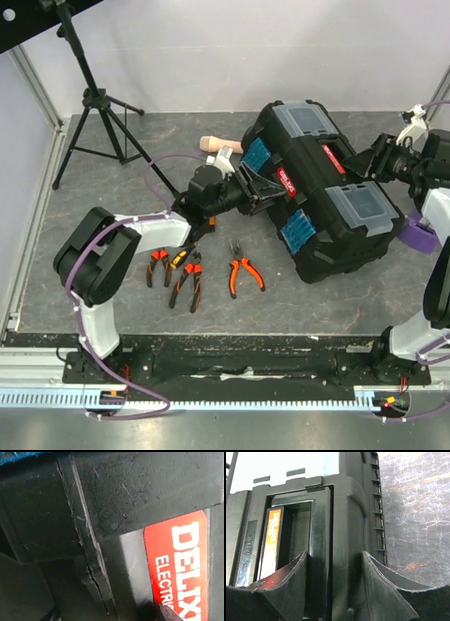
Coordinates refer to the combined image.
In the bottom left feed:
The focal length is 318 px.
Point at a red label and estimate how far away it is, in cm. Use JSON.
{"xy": [178, 569], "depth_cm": 13.2}
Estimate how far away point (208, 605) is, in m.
0.154
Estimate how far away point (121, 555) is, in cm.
11.7
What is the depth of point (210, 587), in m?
0.146
